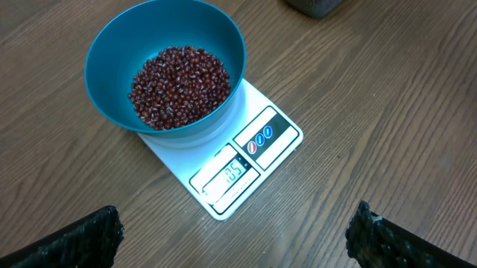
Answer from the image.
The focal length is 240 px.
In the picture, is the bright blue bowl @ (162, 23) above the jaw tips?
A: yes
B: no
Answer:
A: yes
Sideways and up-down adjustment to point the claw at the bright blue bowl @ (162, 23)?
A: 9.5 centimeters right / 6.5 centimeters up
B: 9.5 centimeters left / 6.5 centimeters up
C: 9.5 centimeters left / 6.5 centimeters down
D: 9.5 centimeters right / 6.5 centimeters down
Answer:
B: 9.5 centimeters left / 6.5 centimeters up
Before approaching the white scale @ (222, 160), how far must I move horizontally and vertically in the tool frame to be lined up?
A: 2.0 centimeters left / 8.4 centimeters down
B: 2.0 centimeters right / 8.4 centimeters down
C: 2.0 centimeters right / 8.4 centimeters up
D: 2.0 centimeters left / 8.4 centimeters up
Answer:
A: 2.0 centimeters left / 8.4 centimeters down
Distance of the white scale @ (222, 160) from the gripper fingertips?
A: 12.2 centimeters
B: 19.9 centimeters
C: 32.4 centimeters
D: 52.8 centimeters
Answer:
B: 19.9 centimeters
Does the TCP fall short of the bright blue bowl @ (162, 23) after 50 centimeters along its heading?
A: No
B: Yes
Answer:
A: No
